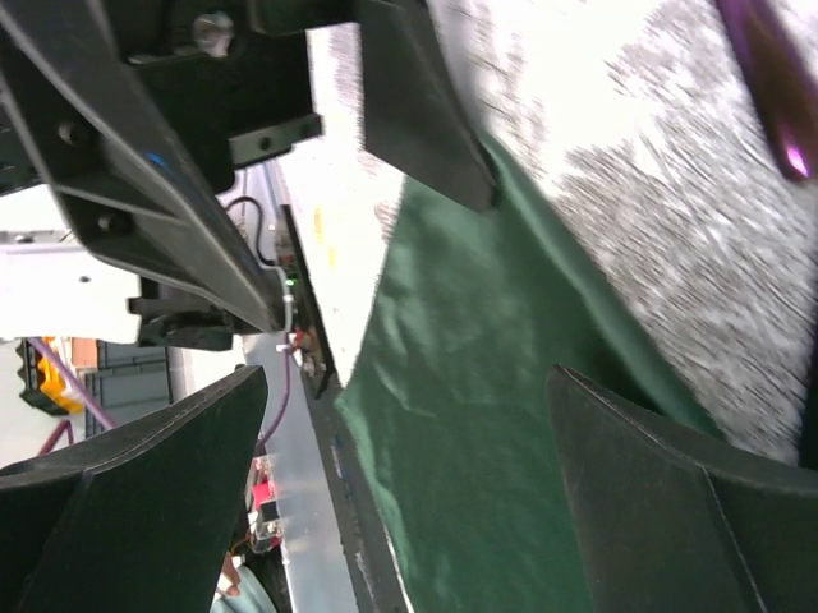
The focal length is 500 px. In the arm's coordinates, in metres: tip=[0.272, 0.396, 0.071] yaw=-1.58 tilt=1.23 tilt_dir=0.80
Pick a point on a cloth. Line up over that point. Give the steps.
Cloth: pixel (490, 299)
Spot straight below the gripper: (547, 356)
Gap right in the picture ≈ -0.035 m
Gap up in the picture ≈ 0.016 m
Picture right, in the arm's axes = (cos(yaw), sin(yaw)) = (cos(-1.58), sin(-1.58)) = (-0.009, -1.000)
Picture up, in the arm's axes = (-sin(yaw), cos(yaw)) = (1.000, -0.009)
Move = gap right × picture right + gap up × picture up = -0.035 × (-0.009, -1.000) + 0.016 × (1.000, -0.009) = (0.016, 0.035) m
Target = tip + move = (0.272, 0.396) + (0.016, 0.035) = (0.288, 0.431) m
Distance to move = √(0.016² + 0.035²) = 0.038 m
Lined up before the move (within 0.02 m)? 0.038 ≥ 0.02, so no
